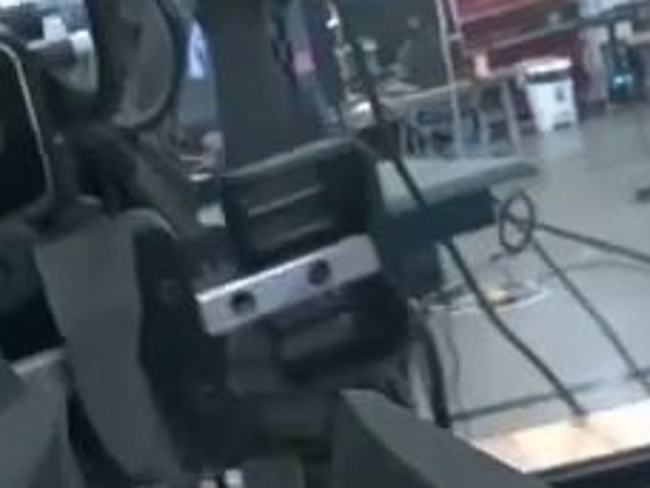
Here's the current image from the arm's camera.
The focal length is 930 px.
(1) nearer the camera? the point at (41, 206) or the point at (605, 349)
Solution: The point at (41, 206)
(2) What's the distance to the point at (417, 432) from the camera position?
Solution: About 0.3 ft
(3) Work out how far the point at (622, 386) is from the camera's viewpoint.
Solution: About 9.6 ft
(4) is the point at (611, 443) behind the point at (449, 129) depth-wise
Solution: Nope
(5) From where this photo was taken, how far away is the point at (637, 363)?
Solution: About 10.1 ft
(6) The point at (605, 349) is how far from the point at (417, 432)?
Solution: About 10.8 ft
